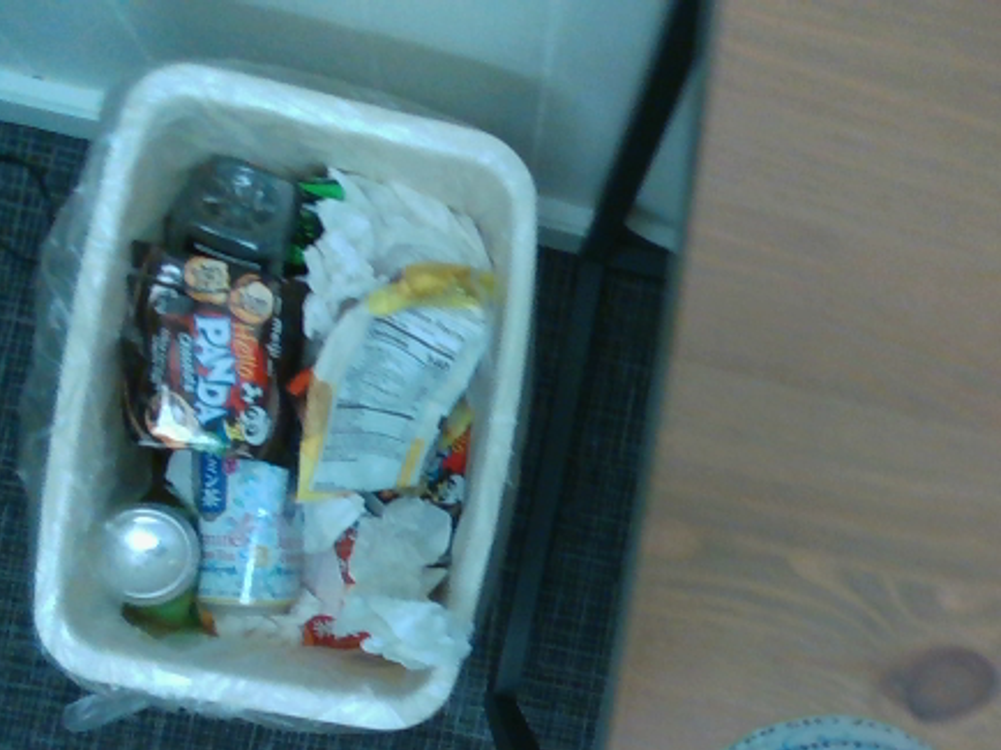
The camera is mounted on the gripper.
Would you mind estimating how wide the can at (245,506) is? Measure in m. About 0.05 m.
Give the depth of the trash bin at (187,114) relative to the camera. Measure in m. It's roughly 0.70 m from the lens.
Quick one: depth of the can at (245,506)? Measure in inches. 30 in.
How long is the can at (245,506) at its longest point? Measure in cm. It's about 8 cm long.
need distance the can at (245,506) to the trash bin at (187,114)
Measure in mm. Around 205 mm.
